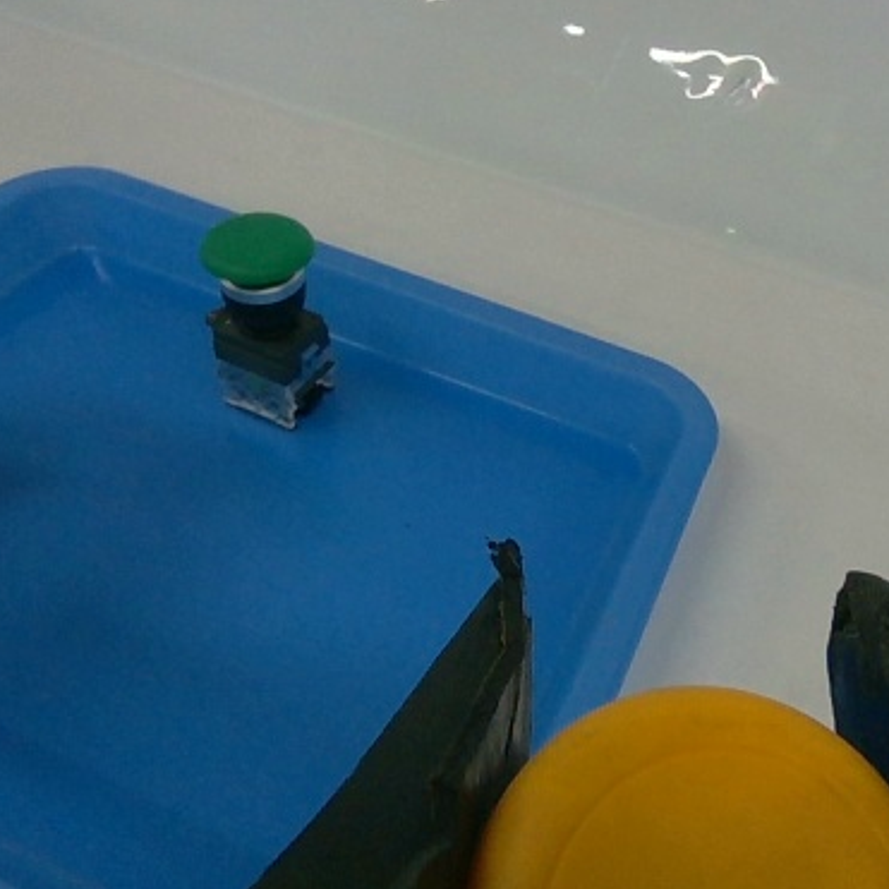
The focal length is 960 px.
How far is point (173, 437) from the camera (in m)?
0.359
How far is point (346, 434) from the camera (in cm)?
36.9
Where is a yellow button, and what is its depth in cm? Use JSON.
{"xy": [700, 815], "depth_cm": 6.8}
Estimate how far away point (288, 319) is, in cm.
34.1
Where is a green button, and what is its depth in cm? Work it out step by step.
Pixel: (257, 250)
Opposite edges: (200, 250), (312, 250)
Size in the image = 312 - 200 = 112 px
True size ≈ 3.7 cm
Distance from the camera = focal length * true size / size in the image = 960 * 3.7 / 112 = 31.7 cm
